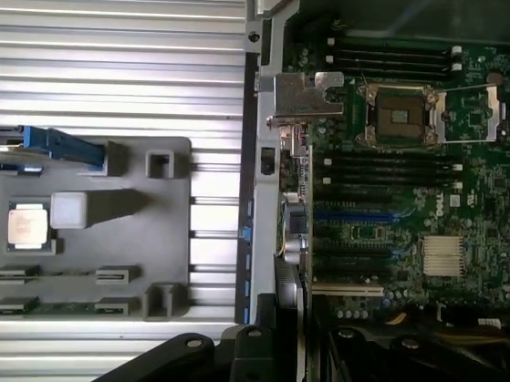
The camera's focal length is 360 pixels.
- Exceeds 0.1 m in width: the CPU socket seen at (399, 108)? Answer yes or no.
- no
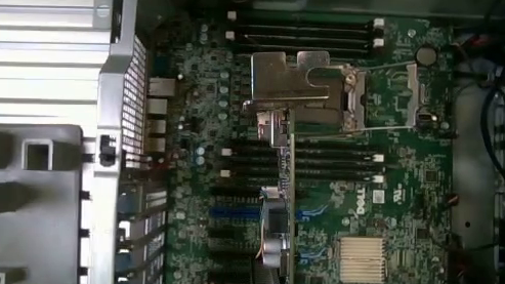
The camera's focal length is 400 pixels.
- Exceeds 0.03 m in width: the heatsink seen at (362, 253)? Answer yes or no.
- yes
